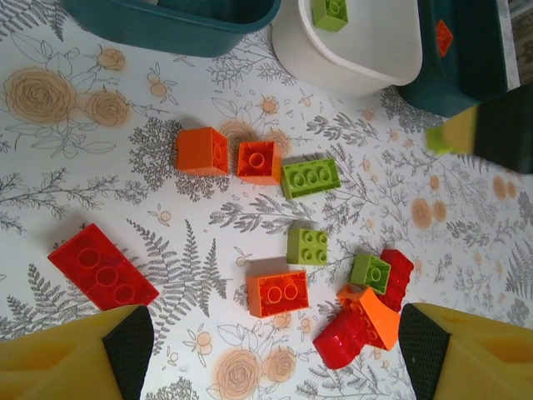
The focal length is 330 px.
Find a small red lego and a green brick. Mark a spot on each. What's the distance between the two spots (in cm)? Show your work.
Small red lego: pixel (339, 343), depth ~ 29.4 cm
Green brick: pixel (308, 245), depth ~ 29.0 cm
Offset across the image ~ 9.5 cm
Depth offset = 29.4 - 29.0 = 0.4 cm
Straight-line distance = sqrt(offset across the image**2 + depth offset**2) = sqrt(9.5**2 + 0.4**2) = 9.5 cm
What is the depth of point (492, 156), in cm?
21.7
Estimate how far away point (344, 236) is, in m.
0.339
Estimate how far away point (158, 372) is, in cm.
23.1
